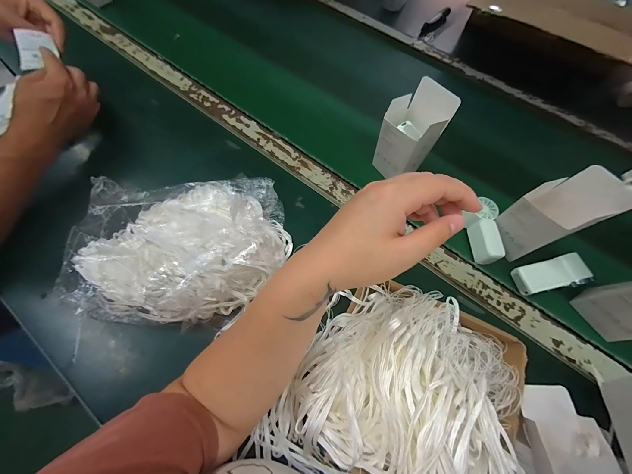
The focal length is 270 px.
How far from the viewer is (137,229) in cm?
37.7

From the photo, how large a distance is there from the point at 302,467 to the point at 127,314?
10.93 inches

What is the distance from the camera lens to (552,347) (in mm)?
353

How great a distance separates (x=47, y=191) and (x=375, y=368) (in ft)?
1.755

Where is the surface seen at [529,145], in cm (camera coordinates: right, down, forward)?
(53.3, -22.9, 67.9)

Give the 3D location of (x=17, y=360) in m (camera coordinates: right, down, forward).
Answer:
(-0.760, 0.316, 0.692)

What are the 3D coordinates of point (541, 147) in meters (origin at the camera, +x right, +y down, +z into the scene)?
(0.547, -0.217, 0.660)

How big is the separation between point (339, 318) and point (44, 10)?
0.655 meters

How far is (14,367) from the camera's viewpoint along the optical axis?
0.928 meters

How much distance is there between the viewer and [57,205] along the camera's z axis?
1.437 feet

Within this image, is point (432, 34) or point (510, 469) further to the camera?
point (432, 34)

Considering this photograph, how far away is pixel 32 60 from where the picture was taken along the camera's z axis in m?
0.423

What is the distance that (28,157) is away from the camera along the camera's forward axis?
38.0 centimetres

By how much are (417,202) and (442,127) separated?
24.8 centimetres

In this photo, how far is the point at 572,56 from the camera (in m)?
0.606

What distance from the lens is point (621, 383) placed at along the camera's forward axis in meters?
0.281

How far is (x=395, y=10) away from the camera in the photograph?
0.696m

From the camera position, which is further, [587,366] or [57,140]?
[57,140]

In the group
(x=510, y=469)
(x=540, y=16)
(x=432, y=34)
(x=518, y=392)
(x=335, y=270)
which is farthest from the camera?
(x=432, y=34)

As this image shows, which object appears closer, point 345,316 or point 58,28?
point 345,316

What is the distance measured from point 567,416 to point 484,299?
0.460 feet

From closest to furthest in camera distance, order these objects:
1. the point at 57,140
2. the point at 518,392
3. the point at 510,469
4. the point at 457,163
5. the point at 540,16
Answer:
1. the point at 510,469
2. the point at 518,392
3. the point at 57,140
4. the point at 540,16
5. the point at 457,163

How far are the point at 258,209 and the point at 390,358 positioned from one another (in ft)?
0.887
